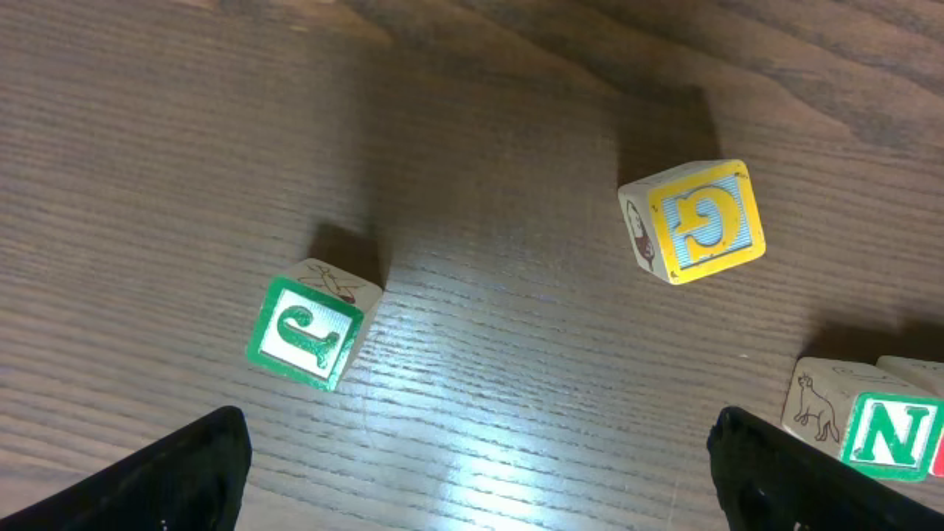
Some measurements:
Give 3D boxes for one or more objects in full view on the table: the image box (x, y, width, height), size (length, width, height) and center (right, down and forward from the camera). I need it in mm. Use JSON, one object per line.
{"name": "wooden letter block", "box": [618, 159, 148, 126], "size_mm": [33, 32, 30], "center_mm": [67, -16, 153]}
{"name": "wooden letter block", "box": [248, 258, 134, 133], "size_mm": [33, 31, 31], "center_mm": [-49, 18, 161]}

